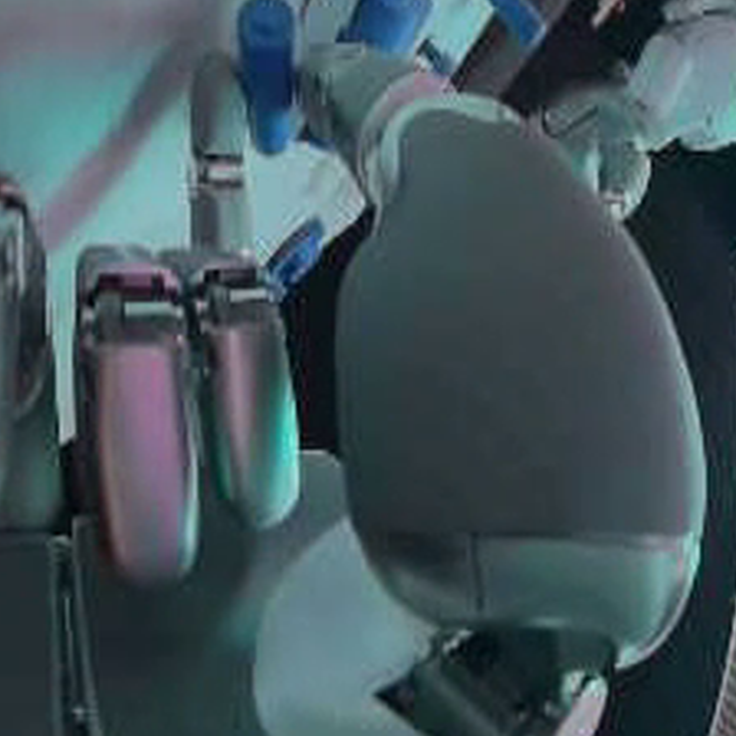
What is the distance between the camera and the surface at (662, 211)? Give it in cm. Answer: ~166.0 cm
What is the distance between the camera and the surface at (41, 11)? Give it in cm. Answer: ~5.9 cm
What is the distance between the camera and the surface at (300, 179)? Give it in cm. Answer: ~25.6 cm
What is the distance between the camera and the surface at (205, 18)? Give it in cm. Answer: ~9.7 cm
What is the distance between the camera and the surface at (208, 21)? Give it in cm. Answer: ~9.8 cm
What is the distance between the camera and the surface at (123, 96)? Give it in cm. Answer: ~9.6 cm
